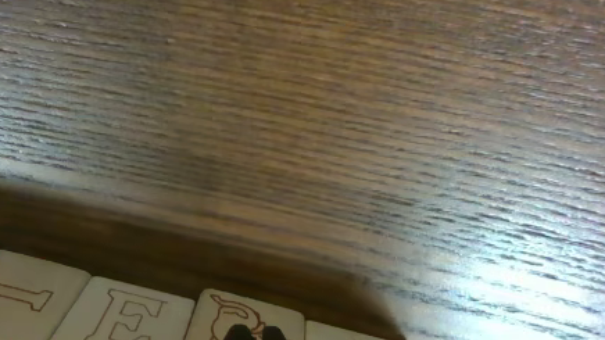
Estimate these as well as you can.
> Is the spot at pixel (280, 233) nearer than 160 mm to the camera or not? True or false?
True.
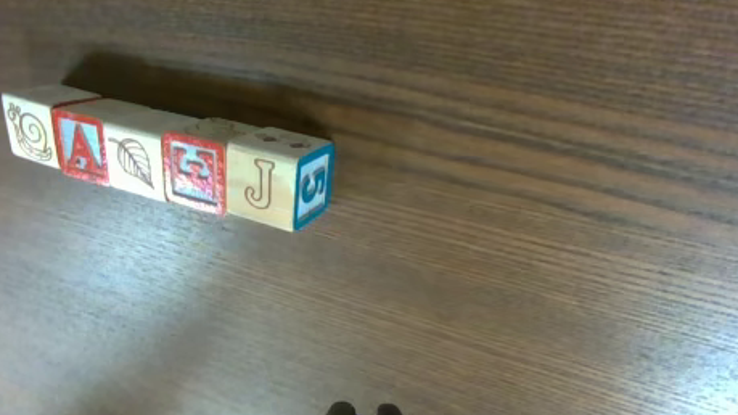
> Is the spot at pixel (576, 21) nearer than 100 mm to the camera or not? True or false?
False.
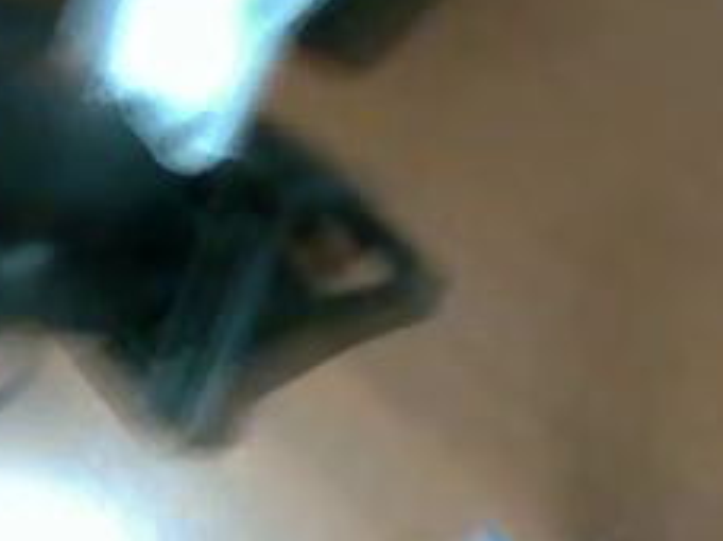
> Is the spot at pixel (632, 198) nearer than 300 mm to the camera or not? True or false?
False.
